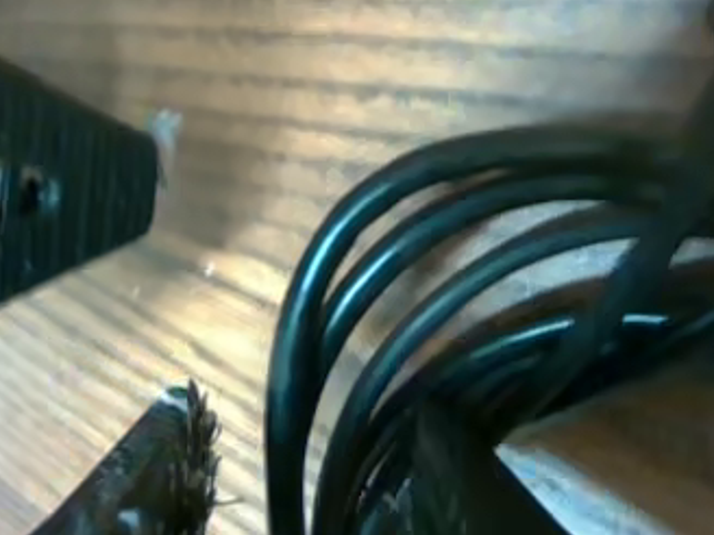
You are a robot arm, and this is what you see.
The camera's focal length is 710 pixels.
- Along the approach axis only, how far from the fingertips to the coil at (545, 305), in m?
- 0.014 m.
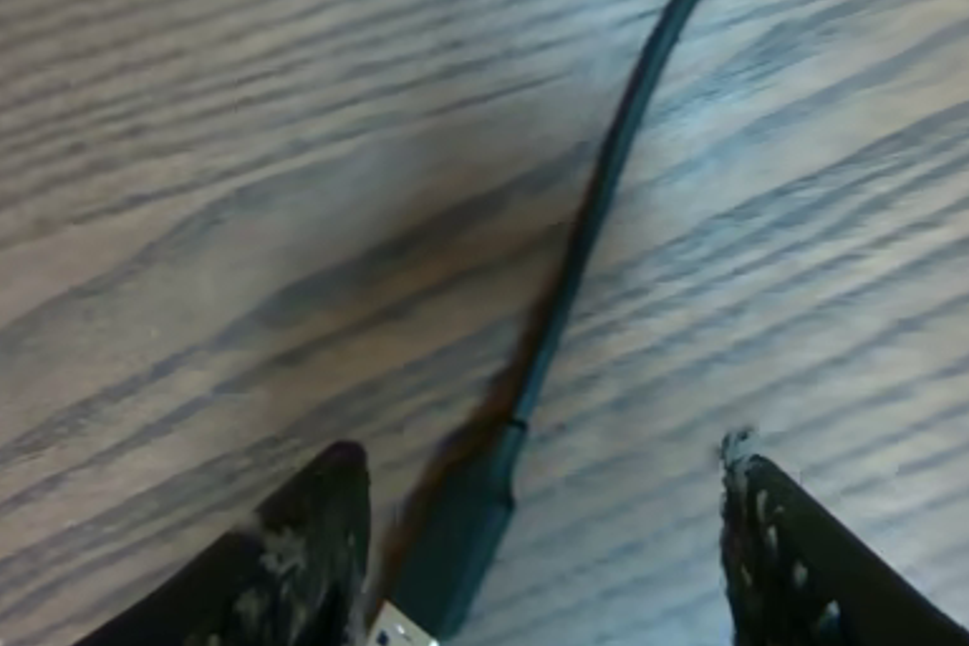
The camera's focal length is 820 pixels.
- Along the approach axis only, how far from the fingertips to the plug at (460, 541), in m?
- 0.027 m.
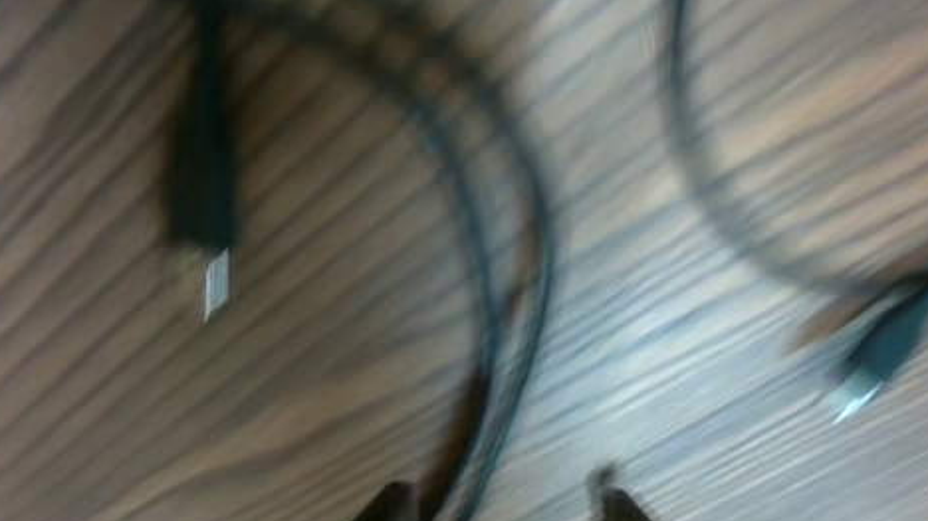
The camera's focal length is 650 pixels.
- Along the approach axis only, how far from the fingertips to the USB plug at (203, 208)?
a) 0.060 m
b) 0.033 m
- a)
